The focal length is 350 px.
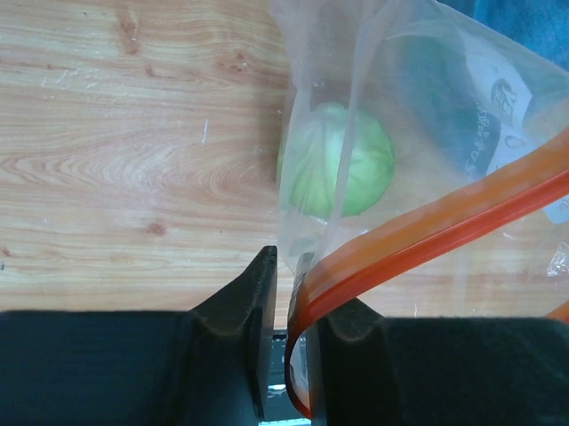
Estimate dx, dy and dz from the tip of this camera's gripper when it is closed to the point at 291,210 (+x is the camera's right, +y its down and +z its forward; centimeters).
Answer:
(0.2, -2.4, 20.7)

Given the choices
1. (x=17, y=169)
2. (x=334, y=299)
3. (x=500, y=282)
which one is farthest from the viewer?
(x=500, y=282)

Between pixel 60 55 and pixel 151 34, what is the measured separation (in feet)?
0.242

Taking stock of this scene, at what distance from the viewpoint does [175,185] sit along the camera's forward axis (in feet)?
1.068

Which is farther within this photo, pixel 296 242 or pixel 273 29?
pixel 296 242

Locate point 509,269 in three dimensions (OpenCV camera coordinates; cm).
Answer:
(28.5, 6.9, 44.6)

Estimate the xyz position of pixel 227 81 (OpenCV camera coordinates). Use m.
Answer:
(-0.056, -0.121, 0.309)

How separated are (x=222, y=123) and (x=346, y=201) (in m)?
0.145

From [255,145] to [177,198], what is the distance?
89 millimetres

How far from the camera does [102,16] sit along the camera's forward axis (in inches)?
10.84

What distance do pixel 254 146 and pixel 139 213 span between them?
12.6 cm

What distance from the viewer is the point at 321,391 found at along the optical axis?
2.39 inches

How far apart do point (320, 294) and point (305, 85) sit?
0.891ft

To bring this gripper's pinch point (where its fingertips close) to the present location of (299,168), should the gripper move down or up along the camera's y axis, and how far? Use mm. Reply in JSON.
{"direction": "up", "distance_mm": 66}

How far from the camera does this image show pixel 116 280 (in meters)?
0.339

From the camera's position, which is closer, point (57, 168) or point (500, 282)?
point (57, 168)

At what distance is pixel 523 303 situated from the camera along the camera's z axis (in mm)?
469

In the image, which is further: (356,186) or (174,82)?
(356,186)

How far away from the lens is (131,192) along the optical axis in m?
0.319

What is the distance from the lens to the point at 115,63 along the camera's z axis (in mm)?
287

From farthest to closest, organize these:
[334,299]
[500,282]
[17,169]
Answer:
1. [500,282]
2. [17,169]
3. [334,299]

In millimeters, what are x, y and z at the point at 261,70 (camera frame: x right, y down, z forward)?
(-26, -132, 313)

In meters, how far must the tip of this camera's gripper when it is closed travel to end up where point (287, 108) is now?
0.215

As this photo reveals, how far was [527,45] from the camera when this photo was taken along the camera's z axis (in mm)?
236

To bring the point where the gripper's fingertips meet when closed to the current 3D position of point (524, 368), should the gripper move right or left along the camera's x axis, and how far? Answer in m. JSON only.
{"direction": "right", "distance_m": 0.022}

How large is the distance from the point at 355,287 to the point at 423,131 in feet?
1.001

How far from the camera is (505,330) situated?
0.112 feet
